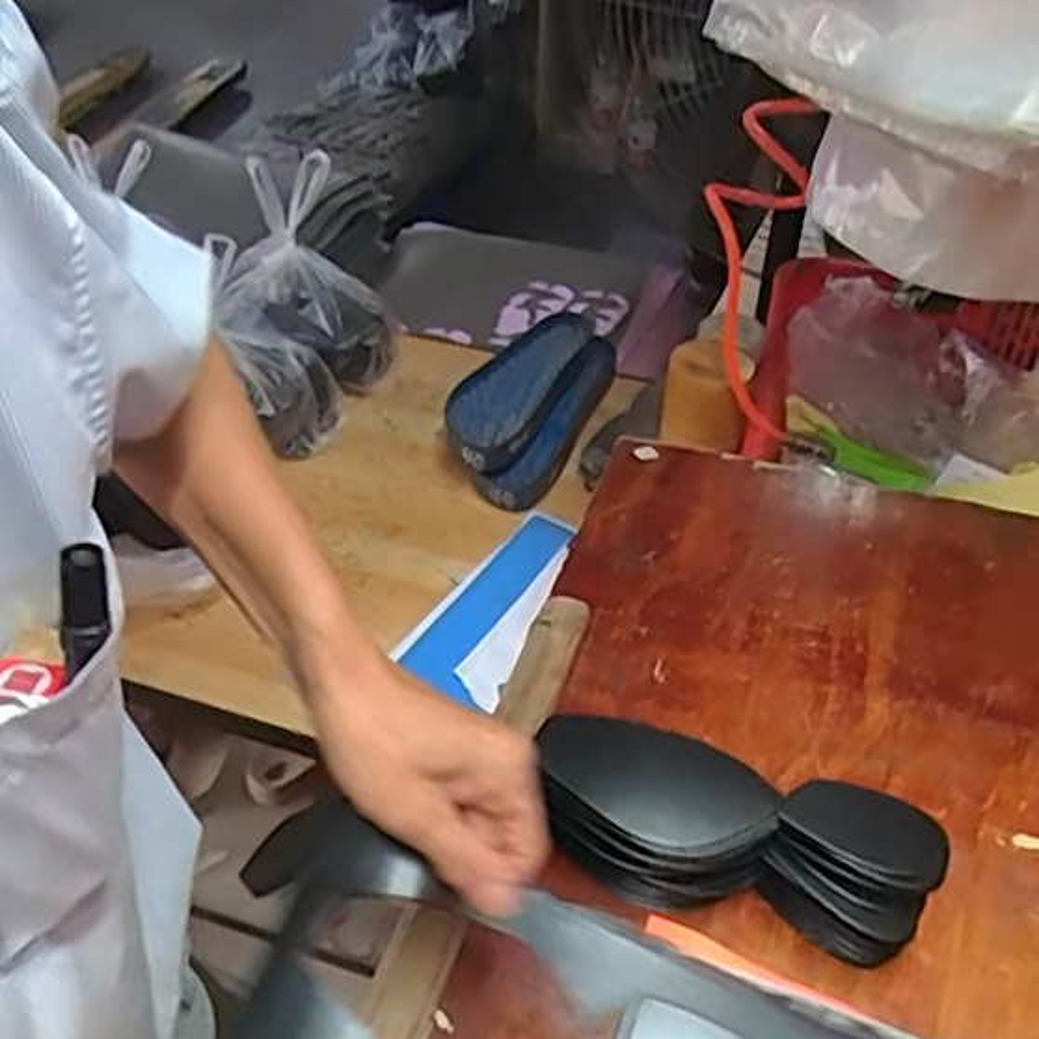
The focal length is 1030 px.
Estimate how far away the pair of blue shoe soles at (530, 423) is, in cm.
119.8
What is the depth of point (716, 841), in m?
0.514
